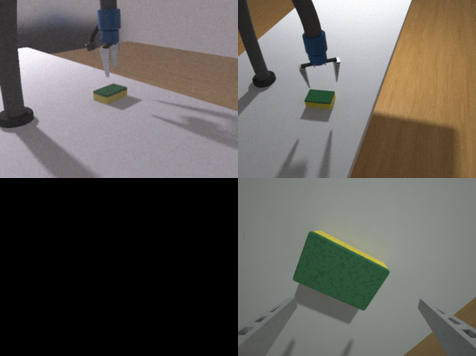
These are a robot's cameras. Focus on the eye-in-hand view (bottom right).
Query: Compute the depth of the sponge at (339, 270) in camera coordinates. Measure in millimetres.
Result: I'd estimate 126 millimetres.
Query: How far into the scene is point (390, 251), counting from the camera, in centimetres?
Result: Depth: 14.9 centimetres.
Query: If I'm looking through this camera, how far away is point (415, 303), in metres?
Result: 0.175 metres, roughly.
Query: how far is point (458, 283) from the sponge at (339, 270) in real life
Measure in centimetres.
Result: Estimated: 16.8 centimetres.
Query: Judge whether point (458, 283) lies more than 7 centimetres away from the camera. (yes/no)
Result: Yes.
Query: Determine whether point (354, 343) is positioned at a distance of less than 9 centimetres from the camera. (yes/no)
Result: No.
